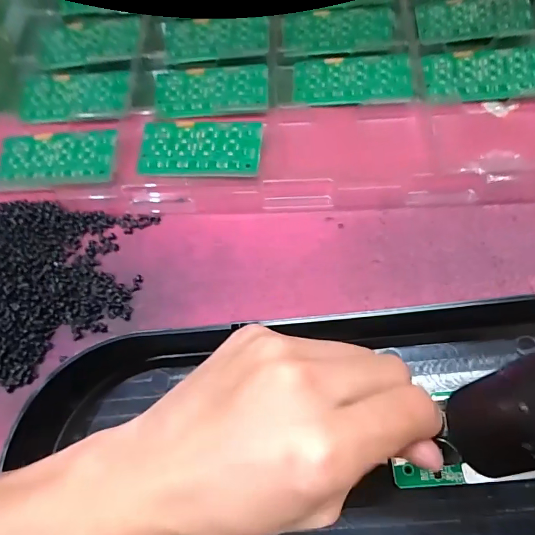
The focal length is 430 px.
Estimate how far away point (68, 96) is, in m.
0.36
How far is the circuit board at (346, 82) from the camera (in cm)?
35.7
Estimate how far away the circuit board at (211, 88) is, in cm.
36.0
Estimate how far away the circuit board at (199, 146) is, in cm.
33.0
